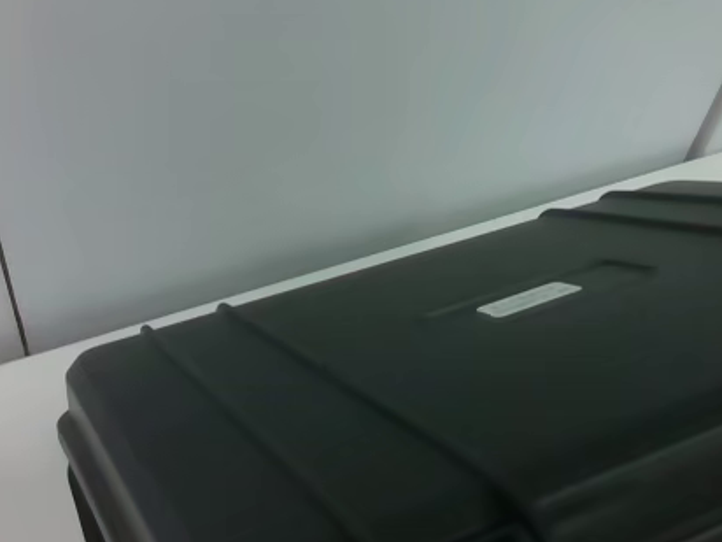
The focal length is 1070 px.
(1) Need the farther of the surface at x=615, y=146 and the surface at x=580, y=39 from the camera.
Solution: The surface at x=615, y=146
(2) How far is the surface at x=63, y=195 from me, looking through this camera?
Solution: Approx. 0.410 meters
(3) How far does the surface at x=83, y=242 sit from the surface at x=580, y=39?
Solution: Approx. 0.235 meters
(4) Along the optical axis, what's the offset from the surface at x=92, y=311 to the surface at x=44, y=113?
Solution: Approx. -0.094 meters
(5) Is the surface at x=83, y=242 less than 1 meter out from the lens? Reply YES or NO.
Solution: YES
